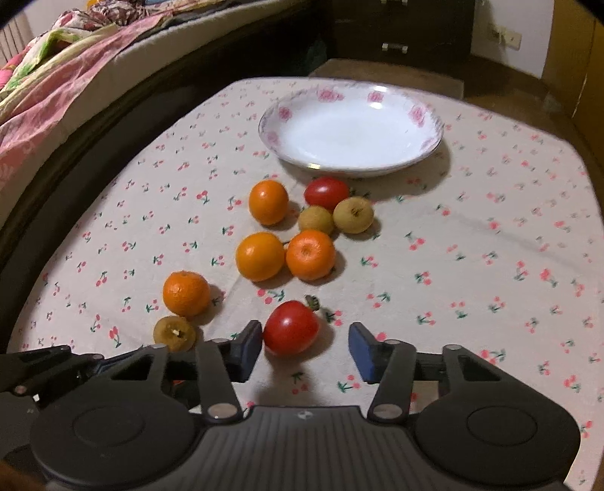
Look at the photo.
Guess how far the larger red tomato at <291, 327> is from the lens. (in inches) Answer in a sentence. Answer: In this image, the depth of the larger red tomato at <291, 327> is roughly 6.0 inches.
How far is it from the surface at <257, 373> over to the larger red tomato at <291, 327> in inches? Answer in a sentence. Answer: Measured in 3D, the distance from the surface at <257, 373> to the larger red tomato at <291, 327> is 1.7 inches.
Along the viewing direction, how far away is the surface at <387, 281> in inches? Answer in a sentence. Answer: The depth of the surface at <387, 281> is 7.5 inches.
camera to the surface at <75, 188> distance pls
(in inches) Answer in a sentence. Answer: In camera coordinates, the surface at <75, 188> has a depth of 10.7 inches.
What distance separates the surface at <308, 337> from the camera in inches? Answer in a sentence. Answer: The distance from the camera to the surface at <308, 337> is 6.1 inches.
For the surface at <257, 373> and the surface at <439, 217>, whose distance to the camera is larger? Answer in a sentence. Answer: Of the pair the surface at <257, 373> and the surface at <439, 217>, the one farther out is the surface at <439, 217>.
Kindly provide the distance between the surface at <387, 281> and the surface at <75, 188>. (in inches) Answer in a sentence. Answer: Measured in 3D, the distance from the surface at <387, 281> to the surface at <75, 188> is 15.2 inches.
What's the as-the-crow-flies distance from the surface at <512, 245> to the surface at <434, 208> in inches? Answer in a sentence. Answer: Going straight from the surface at <512, 245> to the surface at <434, 208> covers 3.0 inches.
